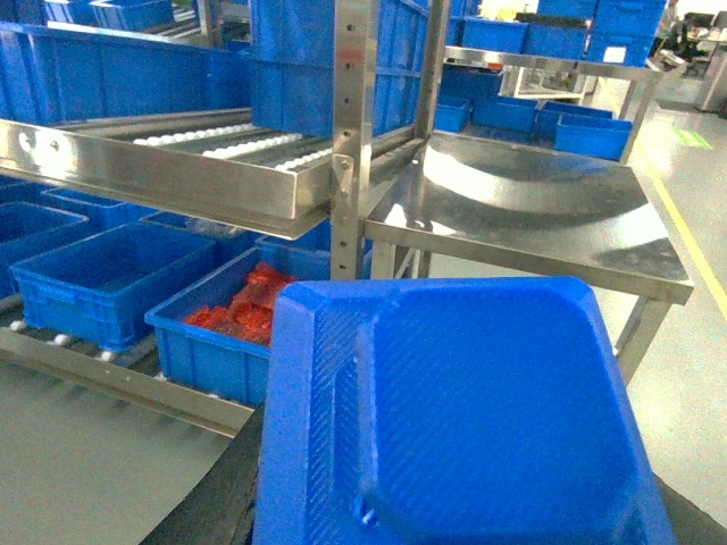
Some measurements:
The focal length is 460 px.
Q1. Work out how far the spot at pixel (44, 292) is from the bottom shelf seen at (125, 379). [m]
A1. 0.299 metres

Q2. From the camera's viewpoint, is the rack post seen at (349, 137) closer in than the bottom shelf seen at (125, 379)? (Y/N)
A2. Y

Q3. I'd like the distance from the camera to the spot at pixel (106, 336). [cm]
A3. 110.6 centimetres

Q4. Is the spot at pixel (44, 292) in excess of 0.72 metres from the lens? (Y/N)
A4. Y

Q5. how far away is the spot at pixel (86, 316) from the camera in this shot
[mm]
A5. 1097 millimetres

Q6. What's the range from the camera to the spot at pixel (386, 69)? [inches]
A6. 42.2 inches

